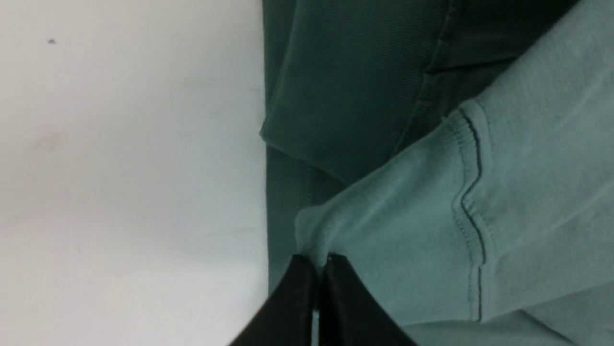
[request] What's the distance from my viewpoint to the point at (310,63)?
A) 11.2 inches
B) 7.0 inches
[reply] B
[request] Of the point at (144,228) and the point at (354,134), which one is farther from the camera?
A) the point at (354,134)
B) the point at (144,228)
[reply] B
[request] Please report the distance between the lens and the point at (74,20).
A) 14.0 inches
B) 7.5 inches
C) 48.8 inches
D) 26.1 inches
[reply] B
[request] Which sits closer to the camera, the point at (462,210) or the point at (131,276), in this frame?
A) the point at (131,276)
B) the point at (462,210)
[reply] B
[request] what depth is the point at (552,205) at
A) 42.2 inches
B) 6.9 inches
C) 23.1 inches
D) 12.6 inches
[reply] B
